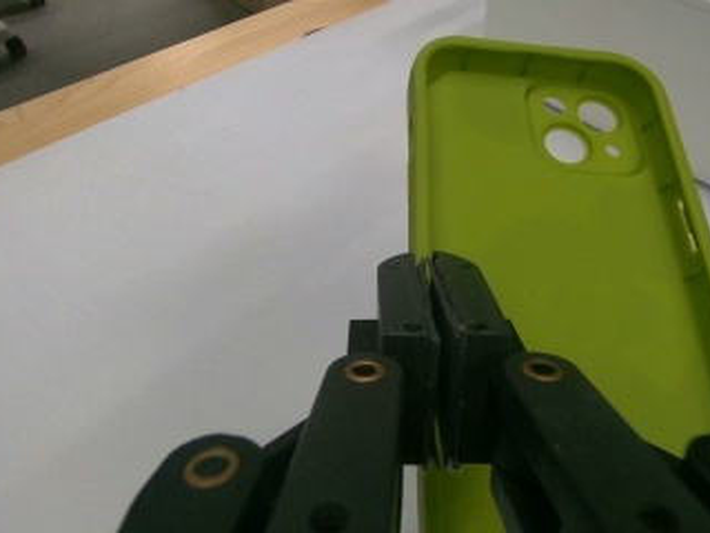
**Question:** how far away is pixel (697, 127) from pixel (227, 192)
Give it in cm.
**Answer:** Straight line: 26.9 centimeters.

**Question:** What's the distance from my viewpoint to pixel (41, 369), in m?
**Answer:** About 0.218 meters.

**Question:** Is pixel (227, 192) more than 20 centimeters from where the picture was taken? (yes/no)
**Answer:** yes

